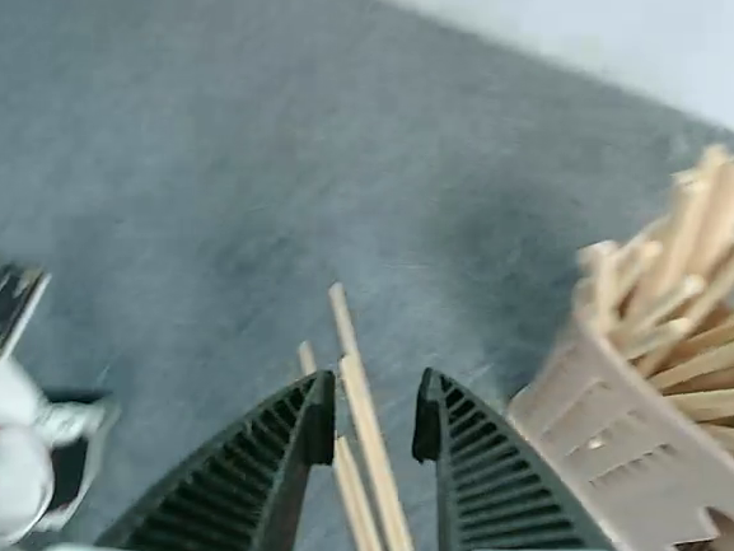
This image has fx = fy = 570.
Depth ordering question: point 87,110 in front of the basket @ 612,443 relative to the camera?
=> No
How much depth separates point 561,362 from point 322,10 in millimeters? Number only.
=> 275
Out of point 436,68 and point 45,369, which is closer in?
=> point 45,369
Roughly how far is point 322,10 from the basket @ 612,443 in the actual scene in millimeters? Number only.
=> 437
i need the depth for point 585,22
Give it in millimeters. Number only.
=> 451
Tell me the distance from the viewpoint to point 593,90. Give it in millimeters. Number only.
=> 463
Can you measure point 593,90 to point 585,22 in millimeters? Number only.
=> 53
